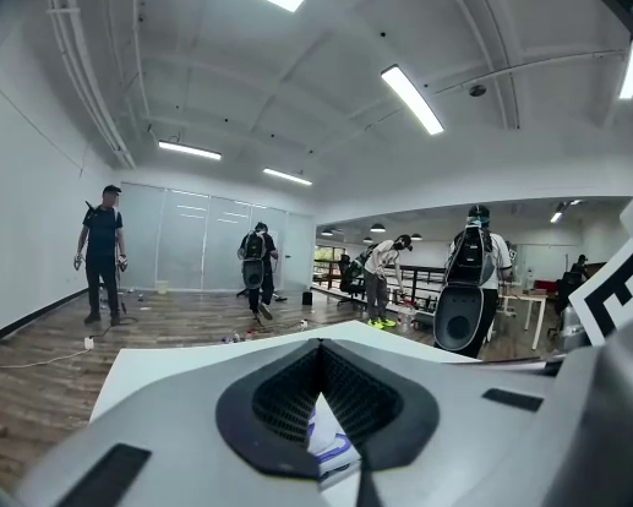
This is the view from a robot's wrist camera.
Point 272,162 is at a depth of 4.58 m.
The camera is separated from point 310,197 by 5.65 m.
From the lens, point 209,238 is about 4.05 m away.
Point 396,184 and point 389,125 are 1.19 m apart.
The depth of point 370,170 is 4.13 m.
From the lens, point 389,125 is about 2.91 m away.
